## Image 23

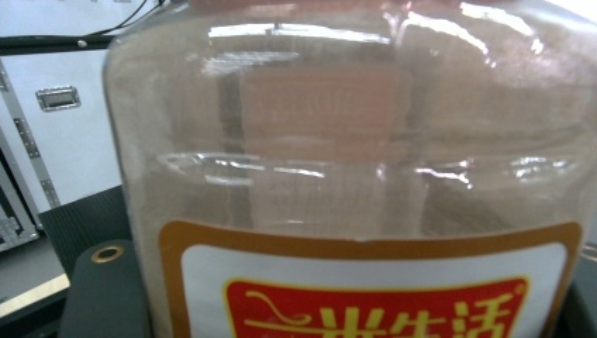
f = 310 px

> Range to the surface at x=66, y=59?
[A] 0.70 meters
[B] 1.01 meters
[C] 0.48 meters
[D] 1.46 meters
D
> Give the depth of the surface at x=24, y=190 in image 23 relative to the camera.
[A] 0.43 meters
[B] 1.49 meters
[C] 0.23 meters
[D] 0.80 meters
B
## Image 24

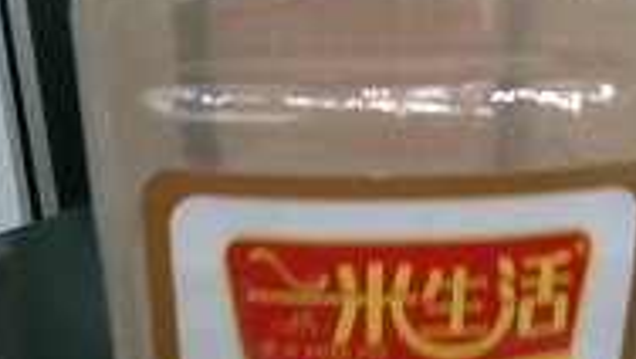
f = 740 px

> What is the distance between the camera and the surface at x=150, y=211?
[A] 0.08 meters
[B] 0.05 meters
A
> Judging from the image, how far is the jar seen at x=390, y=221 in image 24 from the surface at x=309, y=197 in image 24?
0.01 meters
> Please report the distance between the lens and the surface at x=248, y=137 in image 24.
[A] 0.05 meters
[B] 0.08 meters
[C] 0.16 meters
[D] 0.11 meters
B
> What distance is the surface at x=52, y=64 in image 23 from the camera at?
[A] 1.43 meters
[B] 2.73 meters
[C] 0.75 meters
A
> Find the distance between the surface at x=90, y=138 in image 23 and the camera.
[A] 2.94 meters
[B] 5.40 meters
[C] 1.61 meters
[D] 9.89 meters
C
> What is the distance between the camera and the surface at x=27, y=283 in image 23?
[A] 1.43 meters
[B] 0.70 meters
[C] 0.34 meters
A
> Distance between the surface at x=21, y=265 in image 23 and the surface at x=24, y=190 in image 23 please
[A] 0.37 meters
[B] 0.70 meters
A
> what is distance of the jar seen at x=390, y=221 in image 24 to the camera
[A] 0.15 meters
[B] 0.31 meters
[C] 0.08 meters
C
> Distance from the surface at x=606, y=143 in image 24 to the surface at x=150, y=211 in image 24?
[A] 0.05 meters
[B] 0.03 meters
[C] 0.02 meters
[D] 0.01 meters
A
